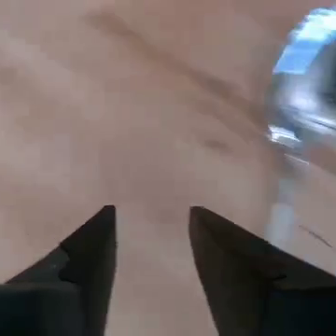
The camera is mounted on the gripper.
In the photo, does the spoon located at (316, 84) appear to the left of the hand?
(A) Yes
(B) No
B

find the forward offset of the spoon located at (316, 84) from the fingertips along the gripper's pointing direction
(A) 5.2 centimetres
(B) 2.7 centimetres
A

